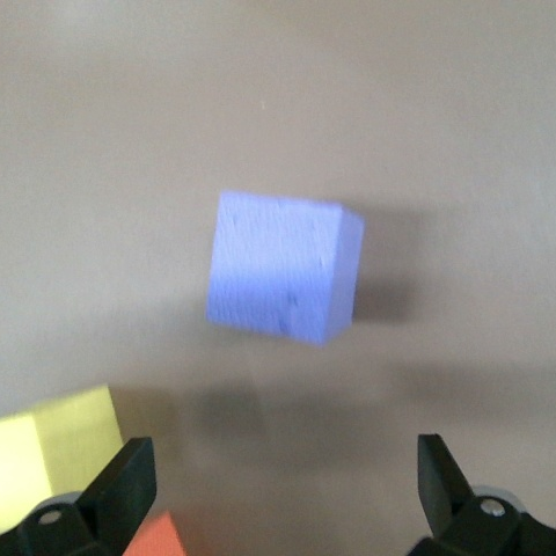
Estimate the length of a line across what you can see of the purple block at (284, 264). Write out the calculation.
Actual size ~ 6.1 cm
Edge pixels: (275, 335), (293, 199)
Apparent size = sqrt((293 - 275)**2 + (335 - 199)**2) = 137 px
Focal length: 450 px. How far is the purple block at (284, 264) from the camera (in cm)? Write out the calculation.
Distance = focal length * actual size / apparent size = 450 * 6.1 / 137 = 20.0 cm
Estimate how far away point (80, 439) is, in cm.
27.5
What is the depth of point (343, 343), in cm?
25.7
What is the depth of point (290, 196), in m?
0.26
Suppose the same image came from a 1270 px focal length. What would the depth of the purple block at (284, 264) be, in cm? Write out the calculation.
Distance = focal length * actual size / apparent size = 1270 * 6.1 / 137 = 56.5 cm
